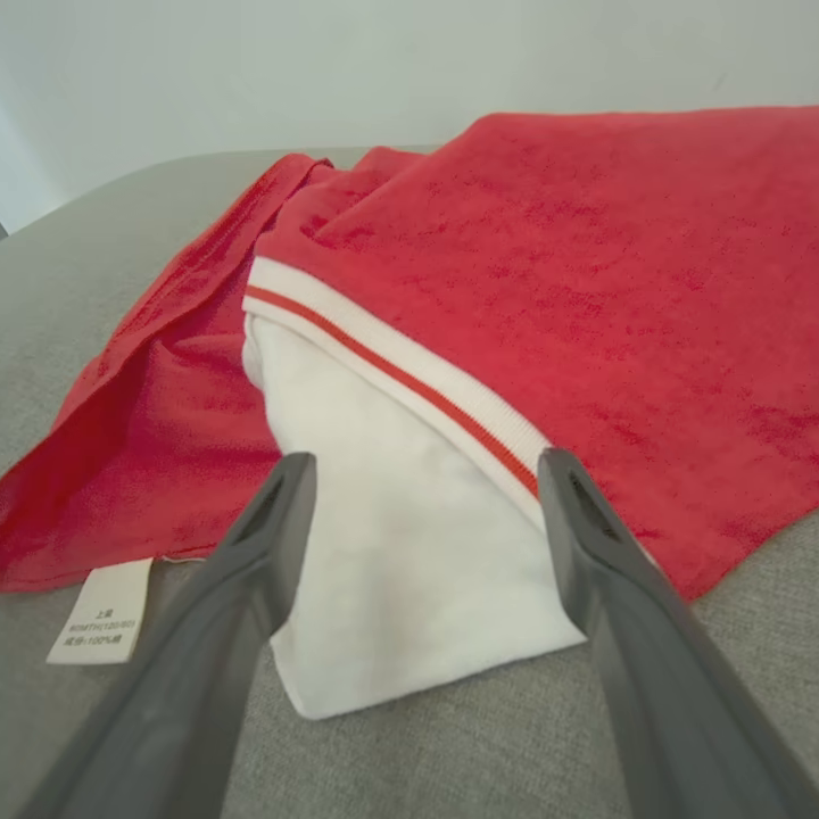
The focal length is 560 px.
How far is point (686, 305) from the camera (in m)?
0.163
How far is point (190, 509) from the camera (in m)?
0.185
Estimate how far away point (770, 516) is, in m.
0.144
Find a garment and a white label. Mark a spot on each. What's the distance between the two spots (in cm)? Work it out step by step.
Garment: pixel (675, 294), depth: about 16.4 cm
White label: pixel (104, 627), depth: about 16.3 cm
Offset across the image: about 19.4 cm
Depth offset = 16.4 - 16.3 = 0.1 cm
Total distance = sqrt(offset across the image^2 + depth offset^2) = sqrt(19.4^2 + 0.1^2) = 19.4 cm
